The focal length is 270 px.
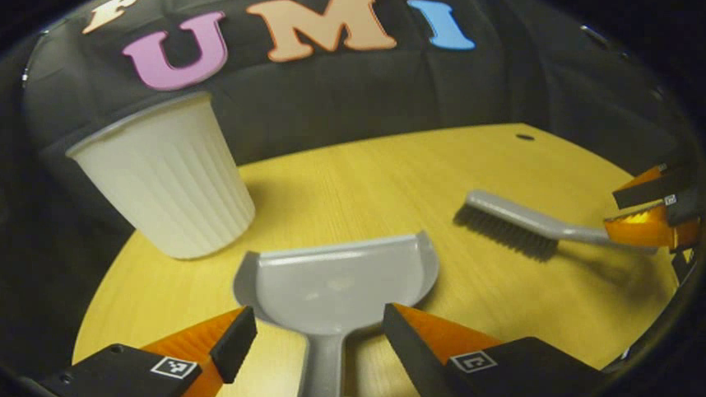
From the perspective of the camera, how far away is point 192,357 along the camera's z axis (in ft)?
0.218

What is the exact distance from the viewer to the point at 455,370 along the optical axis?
6.4 centimetres

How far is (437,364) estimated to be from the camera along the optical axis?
7.4 centimetres

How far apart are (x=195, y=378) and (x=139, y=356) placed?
0.024 meters

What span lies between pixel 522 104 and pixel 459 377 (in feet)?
2.724

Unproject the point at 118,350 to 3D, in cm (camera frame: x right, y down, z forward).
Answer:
(-8.5, 6.3, 5.1)

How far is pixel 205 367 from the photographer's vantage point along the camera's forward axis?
64mm

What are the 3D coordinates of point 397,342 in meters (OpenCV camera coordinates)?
(0.025, 0.080, 0.112)

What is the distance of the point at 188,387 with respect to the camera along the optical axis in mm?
48

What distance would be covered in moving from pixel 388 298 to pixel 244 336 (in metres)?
0.146

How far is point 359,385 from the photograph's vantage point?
148mm

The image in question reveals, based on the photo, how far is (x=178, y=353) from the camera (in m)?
0.066

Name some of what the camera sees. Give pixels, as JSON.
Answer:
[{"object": "broom", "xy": [513, 221]}, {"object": "grey dustpan", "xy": [335, 286]}, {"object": "wooden desktop", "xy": [364, 175]}, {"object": "white ribbed garbage bin", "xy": [171, 178]}]

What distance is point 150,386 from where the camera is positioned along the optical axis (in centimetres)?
4.0

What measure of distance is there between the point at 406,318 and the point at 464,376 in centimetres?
5.4
